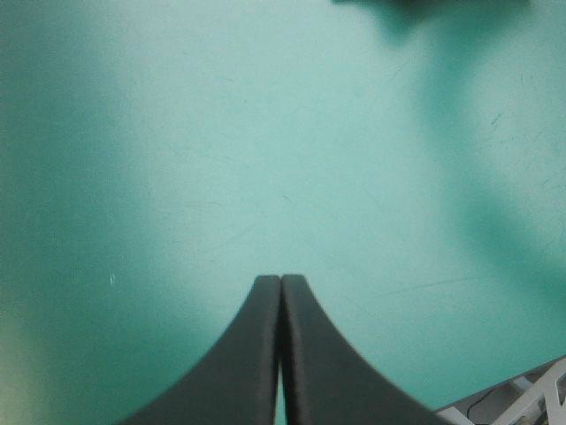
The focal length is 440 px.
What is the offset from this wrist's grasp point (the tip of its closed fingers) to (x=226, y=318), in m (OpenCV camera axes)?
(-0.041, 0.065, 0.210)

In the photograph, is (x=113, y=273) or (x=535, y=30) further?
(x=535, y=30)

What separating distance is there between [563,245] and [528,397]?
141 millimetres

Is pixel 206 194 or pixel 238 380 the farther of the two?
pixel 206 194

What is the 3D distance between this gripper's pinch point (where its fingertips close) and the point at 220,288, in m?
0.23

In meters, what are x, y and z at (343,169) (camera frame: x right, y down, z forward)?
(0.056, -0.019, 0.384)

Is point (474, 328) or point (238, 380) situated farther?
point (474, 328)

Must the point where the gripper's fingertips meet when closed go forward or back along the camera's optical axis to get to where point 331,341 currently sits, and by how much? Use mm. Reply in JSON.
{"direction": "back", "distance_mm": 37}

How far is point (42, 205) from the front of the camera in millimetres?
328

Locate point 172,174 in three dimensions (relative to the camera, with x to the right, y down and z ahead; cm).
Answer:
(-8.6, -1.3, 35.3)

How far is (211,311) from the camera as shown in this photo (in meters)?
0.33

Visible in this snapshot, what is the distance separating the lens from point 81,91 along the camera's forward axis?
358 mm

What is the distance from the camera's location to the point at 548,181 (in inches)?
16.62

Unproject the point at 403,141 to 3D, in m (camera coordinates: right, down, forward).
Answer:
(0.114, -0.046, 0.404)

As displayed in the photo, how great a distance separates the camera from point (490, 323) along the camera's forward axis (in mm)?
370

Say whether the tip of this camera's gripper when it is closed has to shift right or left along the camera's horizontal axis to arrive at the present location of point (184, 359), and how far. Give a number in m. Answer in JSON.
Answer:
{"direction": "left", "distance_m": 0.070}

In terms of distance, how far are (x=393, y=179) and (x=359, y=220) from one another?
0.05 m

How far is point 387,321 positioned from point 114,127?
0.27 m

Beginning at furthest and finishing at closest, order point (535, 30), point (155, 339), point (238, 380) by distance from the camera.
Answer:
point (535, 30), point (155, 339), point (238, 380)

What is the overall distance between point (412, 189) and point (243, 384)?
0.35 meters

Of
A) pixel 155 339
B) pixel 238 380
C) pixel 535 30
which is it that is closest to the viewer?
pixel 238 380

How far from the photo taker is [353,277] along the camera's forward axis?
358 millimetres

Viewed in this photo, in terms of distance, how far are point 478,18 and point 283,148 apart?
26.4cm

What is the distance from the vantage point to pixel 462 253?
0.38 metres

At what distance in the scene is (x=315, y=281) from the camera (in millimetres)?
351

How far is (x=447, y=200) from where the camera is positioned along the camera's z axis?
0.40 meters

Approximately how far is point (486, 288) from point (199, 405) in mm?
372
